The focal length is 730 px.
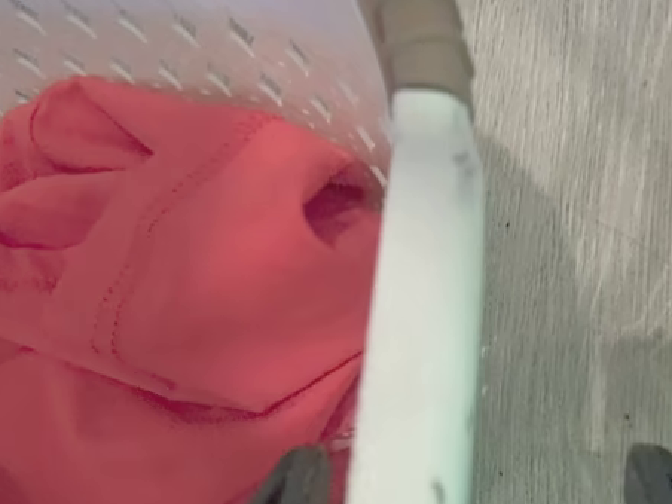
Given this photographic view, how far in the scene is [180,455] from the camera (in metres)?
0.171

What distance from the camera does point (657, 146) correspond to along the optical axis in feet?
0.776

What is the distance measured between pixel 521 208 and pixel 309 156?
0.107m

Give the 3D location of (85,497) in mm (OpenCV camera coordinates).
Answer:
(-56, 55, 169)

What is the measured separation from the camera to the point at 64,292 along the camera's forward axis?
0.169 m

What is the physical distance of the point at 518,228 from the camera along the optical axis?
0.799 ft

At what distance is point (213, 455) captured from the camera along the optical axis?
0.556 feet

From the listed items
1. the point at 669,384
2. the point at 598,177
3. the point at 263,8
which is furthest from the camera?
the point at 598,177

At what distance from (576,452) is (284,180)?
0.127 m

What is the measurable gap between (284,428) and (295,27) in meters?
0.084

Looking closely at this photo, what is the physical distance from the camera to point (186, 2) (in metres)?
0.150

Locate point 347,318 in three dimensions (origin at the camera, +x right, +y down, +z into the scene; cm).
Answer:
(0.2, 1.5, 16.3)

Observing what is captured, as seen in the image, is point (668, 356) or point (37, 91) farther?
point (668, 356)

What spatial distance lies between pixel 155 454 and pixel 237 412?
2.1cm

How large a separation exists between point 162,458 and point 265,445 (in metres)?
0.024

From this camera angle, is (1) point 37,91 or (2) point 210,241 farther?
(1) point 37,91

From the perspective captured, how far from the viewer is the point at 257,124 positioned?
16.8cm

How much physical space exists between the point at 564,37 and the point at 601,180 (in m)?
0.055

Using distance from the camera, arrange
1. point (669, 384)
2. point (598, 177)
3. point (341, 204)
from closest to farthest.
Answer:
point (341, 204), point (669, 384), point (598, 177)

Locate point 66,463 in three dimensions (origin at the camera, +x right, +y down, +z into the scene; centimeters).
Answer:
(-6.0, 4.8, 17.2)

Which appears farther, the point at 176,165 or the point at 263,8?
the point at 176,165

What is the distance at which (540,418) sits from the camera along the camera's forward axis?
223 millimetres

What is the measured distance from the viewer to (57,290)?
17.2 cm
